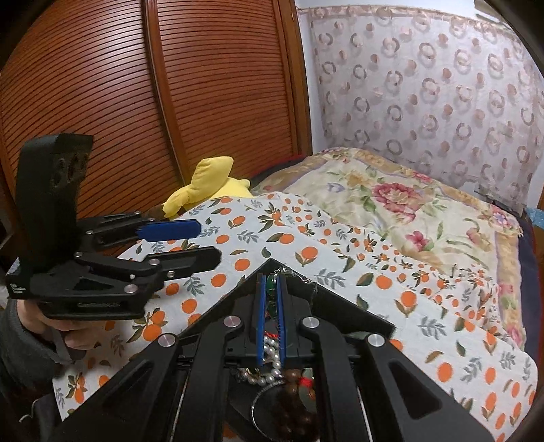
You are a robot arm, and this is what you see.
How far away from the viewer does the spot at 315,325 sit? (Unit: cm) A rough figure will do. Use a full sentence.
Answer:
Seen from the camera, the spot at 315,325 lies at a depth of 8 centimetres.
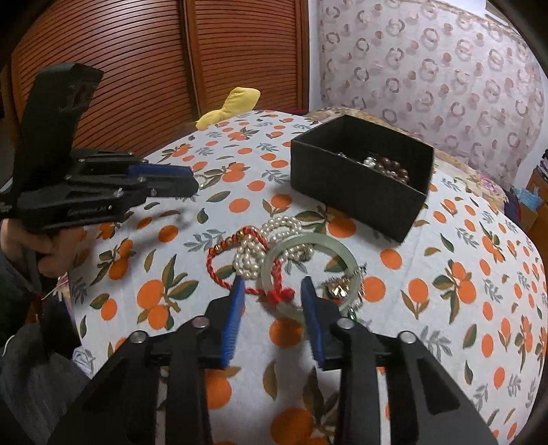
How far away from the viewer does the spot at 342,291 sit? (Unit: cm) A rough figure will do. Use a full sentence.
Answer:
Seen from the camera, the spot at 342,291 lies at a depth of 14 centimetres.
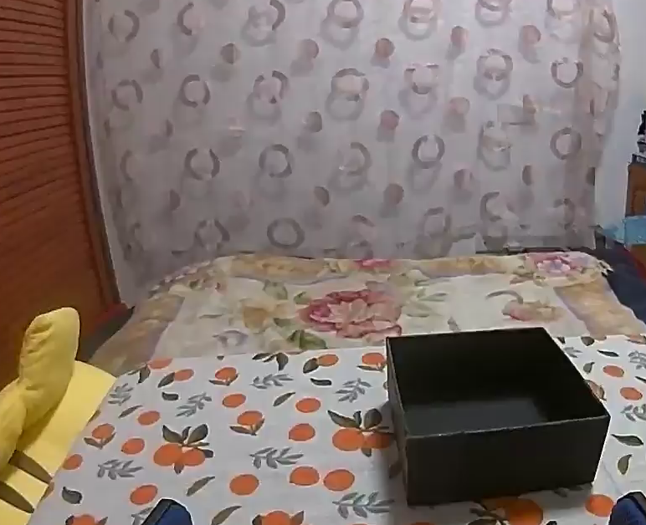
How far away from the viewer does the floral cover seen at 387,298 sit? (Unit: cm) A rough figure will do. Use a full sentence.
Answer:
Seen from the camera, the floral cover seen at 387,298 lies at a depth of 133 centimetres.
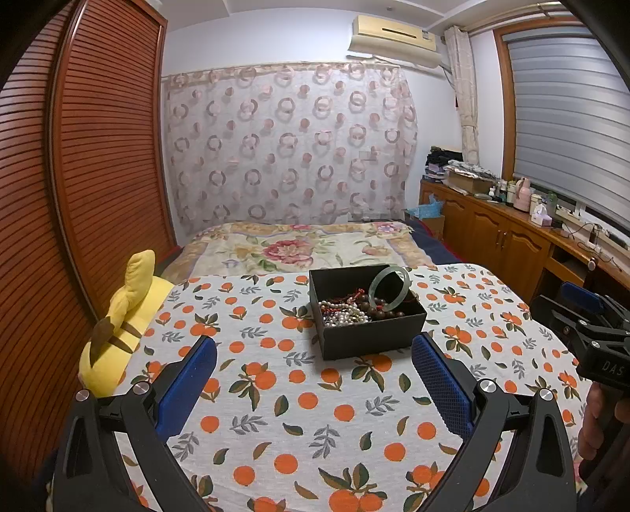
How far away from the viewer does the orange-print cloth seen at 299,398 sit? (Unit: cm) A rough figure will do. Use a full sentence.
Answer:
Seen from the camera, the orange-print cloth seen at 299,398 lies at a depth of 23 centimetres.
